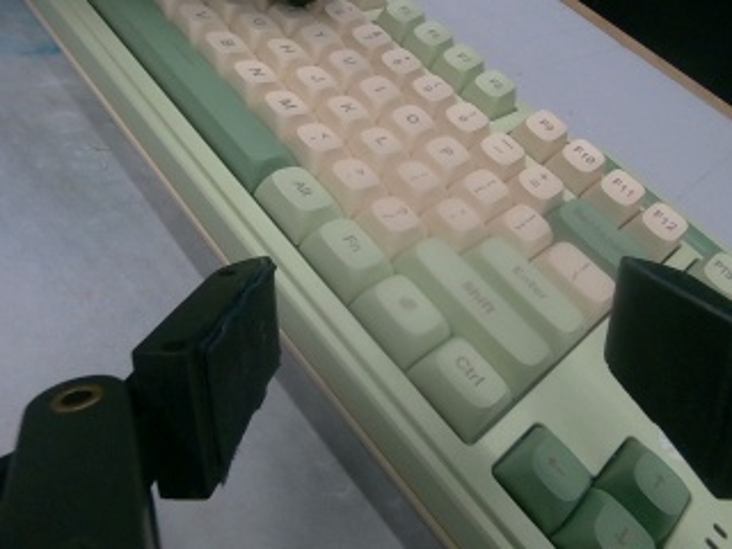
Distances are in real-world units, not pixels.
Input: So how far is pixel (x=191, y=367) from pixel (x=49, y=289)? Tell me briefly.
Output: Looks like 9.6 cm.
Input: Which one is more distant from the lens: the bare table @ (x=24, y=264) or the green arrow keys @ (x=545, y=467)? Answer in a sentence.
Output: The bare table is further.
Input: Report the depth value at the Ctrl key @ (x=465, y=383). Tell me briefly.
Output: About 11.8 cm from the camera.
